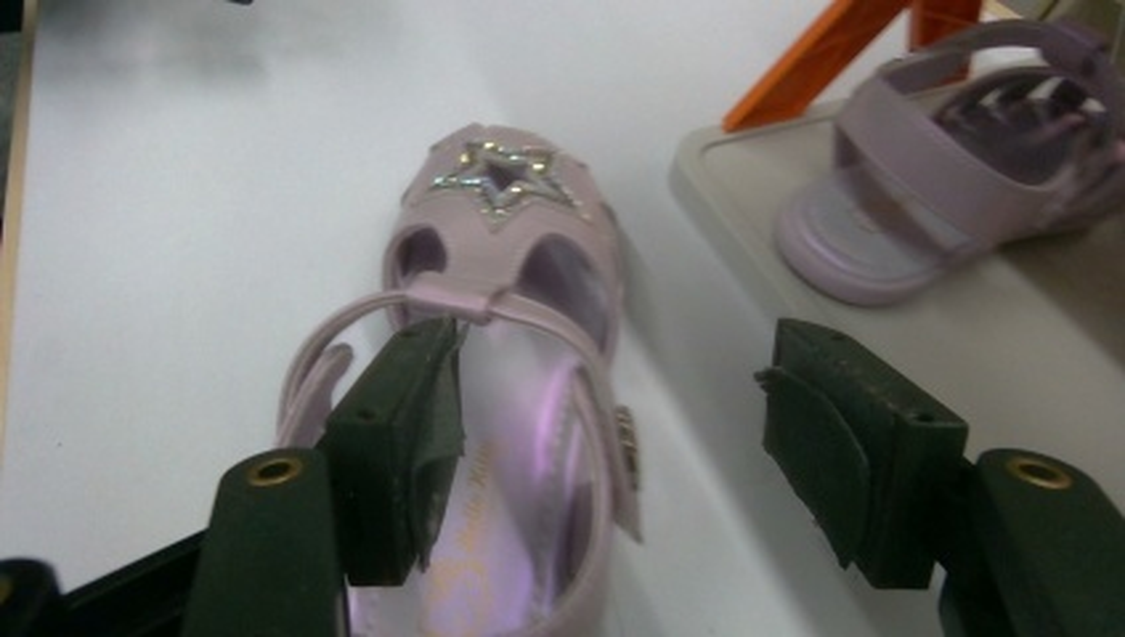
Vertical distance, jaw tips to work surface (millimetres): 62
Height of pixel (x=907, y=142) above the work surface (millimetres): 62
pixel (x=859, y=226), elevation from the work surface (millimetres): 23
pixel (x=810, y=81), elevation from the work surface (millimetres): 28
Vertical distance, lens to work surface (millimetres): 159
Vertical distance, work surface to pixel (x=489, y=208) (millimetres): 38
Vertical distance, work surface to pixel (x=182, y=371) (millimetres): 0
